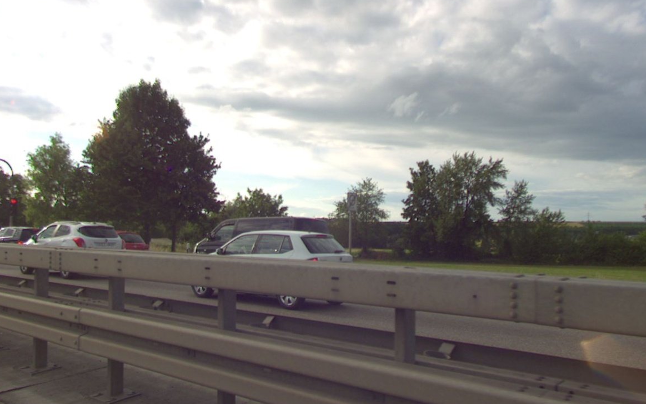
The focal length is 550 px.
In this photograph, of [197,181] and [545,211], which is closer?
[197,181]

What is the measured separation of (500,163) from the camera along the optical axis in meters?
75.2

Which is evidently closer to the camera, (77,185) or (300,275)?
(300,275)

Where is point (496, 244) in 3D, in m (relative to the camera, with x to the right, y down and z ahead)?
(22.70, 5.50, 75.15)

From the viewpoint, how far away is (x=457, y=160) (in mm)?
76855

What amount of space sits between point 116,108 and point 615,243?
60.4 m

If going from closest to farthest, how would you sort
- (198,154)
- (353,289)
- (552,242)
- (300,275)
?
(300,275), (353,289), (198,154), (552,242)

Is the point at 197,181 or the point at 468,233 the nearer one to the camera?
the point at 197,181

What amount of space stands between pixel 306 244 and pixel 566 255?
2743 inches

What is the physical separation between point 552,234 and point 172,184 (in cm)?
5499

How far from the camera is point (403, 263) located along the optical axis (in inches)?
119

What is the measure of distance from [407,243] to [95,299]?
2720 inches

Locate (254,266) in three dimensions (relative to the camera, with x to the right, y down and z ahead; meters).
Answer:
(-1.35, 1.23, 10.80)

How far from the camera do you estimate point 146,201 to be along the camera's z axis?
118 feet

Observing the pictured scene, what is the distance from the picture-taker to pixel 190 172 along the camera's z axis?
1497 inches

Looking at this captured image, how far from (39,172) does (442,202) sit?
5208 cm

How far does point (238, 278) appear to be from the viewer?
11.0m

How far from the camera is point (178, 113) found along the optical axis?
39543 millimetres

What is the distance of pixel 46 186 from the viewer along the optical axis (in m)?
37.1

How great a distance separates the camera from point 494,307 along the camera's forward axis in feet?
40.5

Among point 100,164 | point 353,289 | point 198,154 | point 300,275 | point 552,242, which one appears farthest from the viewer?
point 552,242

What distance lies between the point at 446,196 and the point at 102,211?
52394 mm

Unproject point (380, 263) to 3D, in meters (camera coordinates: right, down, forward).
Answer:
(0.29, 0.31, 2.86)
